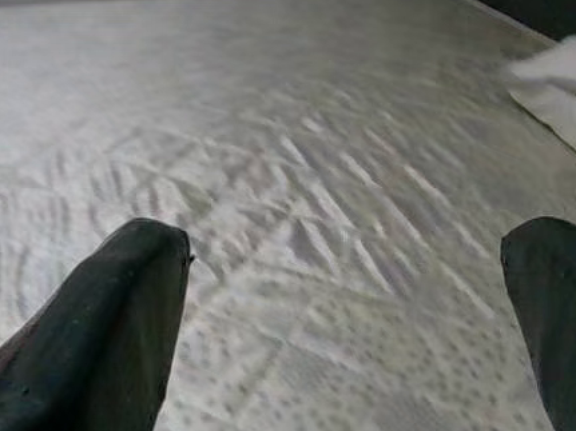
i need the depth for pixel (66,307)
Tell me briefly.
The range from the camera to pixel (66,307) is 7.1 cm.
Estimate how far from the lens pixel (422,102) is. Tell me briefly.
Pixel (422,102) has a depth from the camera of 94.5 cm.
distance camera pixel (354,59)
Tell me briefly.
The z-distance from the camera to pixel (354,59) is 108.6 cm.
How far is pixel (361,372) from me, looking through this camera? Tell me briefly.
Relative to the camera, pixel (361,372) sits at a depth of 50.7 cm.
